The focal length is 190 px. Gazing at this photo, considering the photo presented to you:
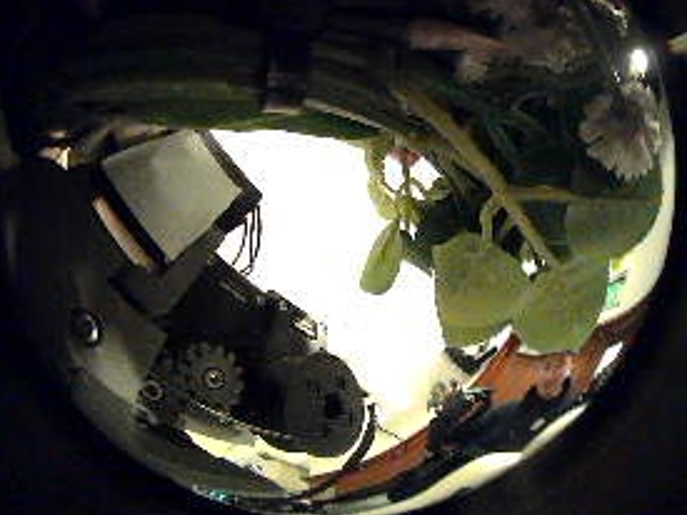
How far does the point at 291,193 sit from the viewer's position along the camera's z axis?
1205mm

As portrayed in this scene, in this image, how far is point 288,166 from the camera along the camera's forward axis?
116.9 centimetres

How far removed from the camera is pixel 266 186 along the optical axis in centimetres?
117.9

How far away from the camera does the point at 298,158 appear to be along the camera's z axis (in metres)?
1.165

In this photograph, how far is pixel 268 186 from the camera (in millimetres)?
1180

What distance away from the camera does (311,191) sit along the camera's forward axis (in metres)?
1.216
